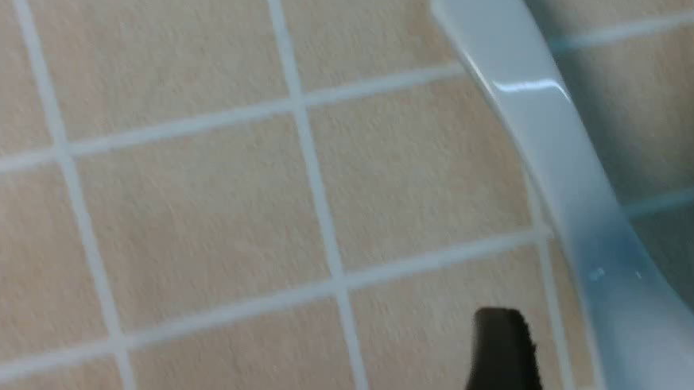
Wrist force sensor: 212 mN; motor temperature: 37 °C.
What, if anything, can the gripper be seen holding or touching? The gripper can't be seen holding or touching anything.
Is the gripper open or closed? It can't be told from this photo, as too little of the gripper is in view.
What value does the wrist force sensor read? The wrist force sensor reads 212 mN.
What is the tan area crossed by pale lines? It is a flat surface with a grid pattern that the other things are seen against.
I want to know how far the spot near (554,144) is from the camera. Approx. 5.8 inches
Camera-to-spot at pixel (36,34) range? Approx. 5.5 inches
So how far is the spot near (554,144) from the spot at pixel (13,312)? Approx. 4.5 inches
